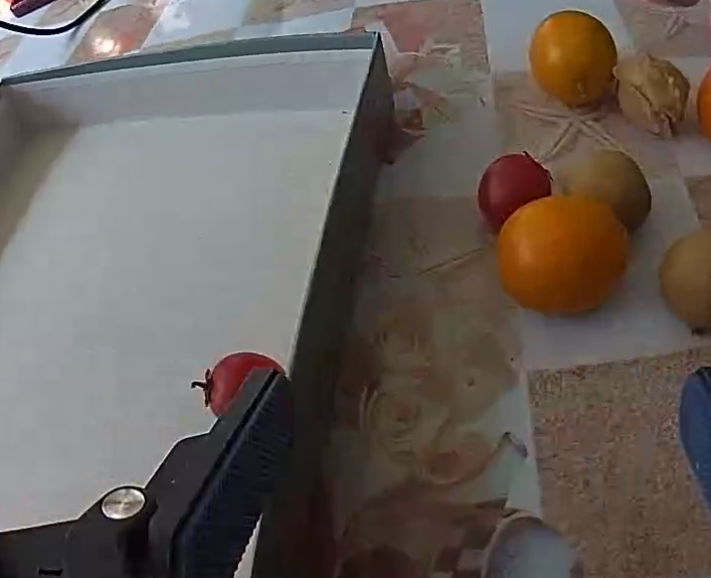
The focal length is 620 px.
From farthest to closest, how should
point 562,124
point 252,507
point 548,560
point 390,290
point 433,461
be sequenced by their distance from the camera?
point 562,124, point 390,290, point 433,461, point 548,560, point 252,507

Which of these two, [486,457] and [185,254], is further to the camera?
[185,254]

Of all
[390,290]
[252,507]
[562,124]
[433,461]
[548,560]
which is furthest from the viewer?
[562,124]

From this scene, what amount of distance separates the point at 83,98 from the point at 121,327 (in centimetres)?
12.3

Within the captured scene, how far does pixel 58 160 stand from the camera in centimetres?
27.2

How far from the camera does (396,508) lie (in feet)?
0.52

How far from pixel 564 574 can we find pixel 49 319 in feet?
0.64

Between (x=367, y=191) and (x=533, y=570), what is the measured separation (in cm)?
12.9

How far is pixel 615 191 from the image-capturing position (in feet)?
0.56

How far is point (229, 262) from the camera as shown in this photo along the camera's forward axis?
0.21m

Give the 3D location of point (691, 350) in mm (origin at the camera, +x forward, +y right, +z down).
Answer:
(158, 95, 20)

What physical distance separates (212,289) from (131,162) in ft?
0.28

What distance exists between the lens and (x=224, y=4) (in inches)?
12.66

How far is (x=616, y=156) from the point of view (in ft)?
0.57

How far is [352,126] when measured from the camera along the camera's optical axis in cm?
18.8

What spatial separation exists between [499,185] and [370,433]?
8.3 centimetres

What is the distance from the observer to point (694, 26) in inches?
9.05

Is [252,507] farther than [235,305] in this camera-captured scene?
No

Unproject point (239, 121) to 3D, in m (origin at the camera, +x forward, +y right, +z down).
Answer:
(0.253, -0.051, -0.069)

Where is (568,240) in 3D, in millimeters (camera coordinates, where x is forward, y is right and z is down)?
(156, 56, -12)

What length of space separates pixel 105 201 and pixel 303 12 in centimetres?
14.0

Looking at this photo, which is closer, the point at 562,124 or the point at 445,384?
the point at 445,384

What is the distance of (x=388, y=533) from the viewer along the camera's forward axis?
0.15 meters
